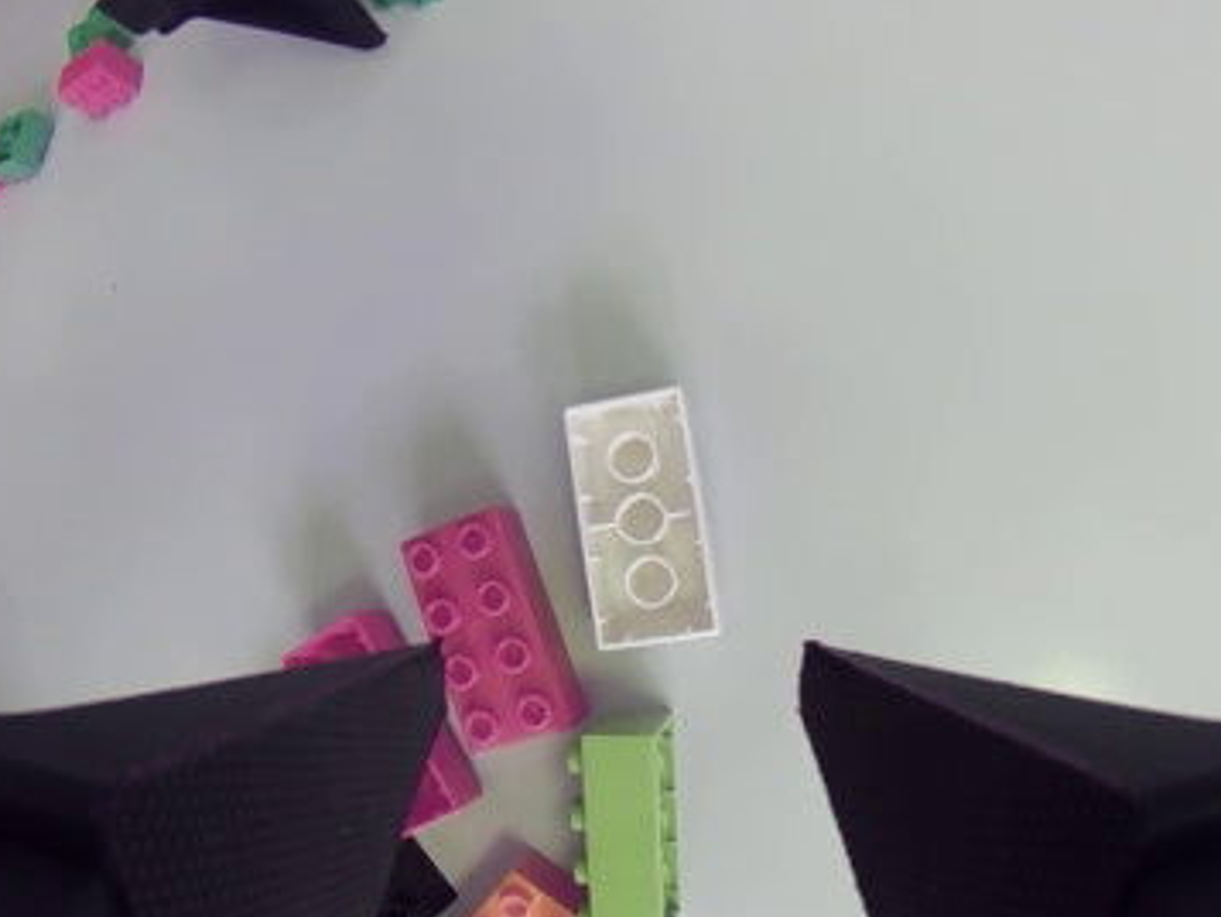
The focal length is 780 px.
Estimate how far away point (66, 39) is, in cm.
31.2
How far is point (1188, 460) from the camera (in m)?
0.190
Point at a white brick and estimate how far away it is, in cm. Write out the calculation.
Pixel: (644, 514)
Endpoints: (622, 398), (659, 645)
Span in the image = sqrt((659 - 622)^2 + (645 - 398)^2) = 250 px
True span ≈ 6.4 cm
Distance from the camera = focal length * true span / span in the image = 780 * 6.4 / 250 = 20.0 cm
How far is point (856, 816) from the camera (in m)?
0.099
